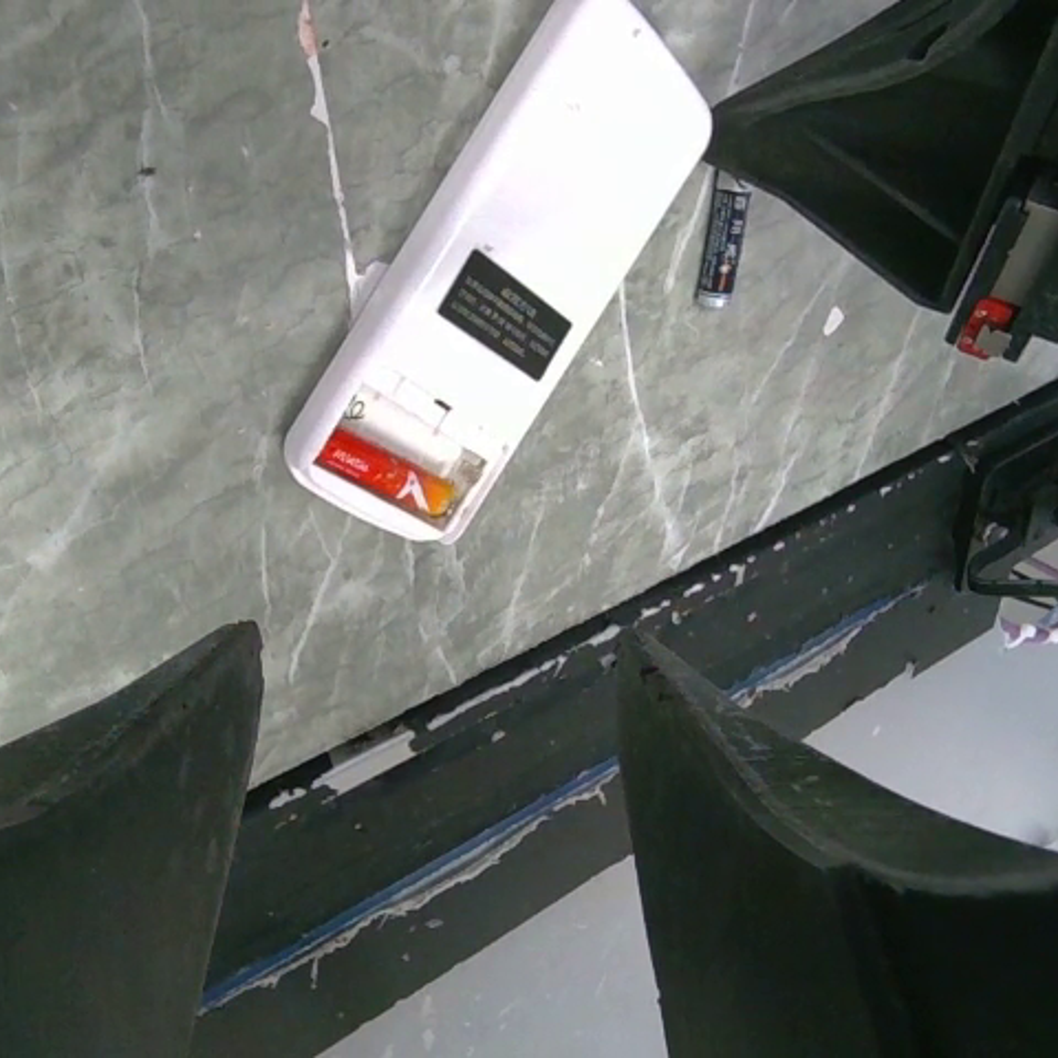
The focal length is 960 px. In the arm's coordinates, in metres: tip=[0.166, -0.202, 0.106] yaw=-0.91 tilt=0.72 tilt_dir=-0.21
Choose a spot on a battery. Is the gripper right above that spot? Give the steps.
Battery: at (389, 474)
Going straight down, the gripper lands at: (215, 456)
Gap right in the picture ≈ 0.039 m
Gap up in the picture ≈ -0.009 m
Picture right, in the arm's axes = (cos(yaw), sin(yaw)) = (cos(-0.91), sin(-0.91)) = (0.614, -0.790)
Picture up, in the arm's axes = (-sin(yaw), cos(yaw)) = (0.790, 0.614)
Move = gap right × picture right + gap up × picture up = 0.039 × (0.614, -0.790) + (-0.009) × (0.790, 0.614) = (0.017, -0.036) m
Target = tip + move = (0.166, -0.202) + (0.017, -0.036) = (0.183, -0.238) m
Distance to move = √(0.017² + (-0.036)²) = 0.040 m
Lined up (within 0.02 m)? 0.040 ≥ 0.02, so no
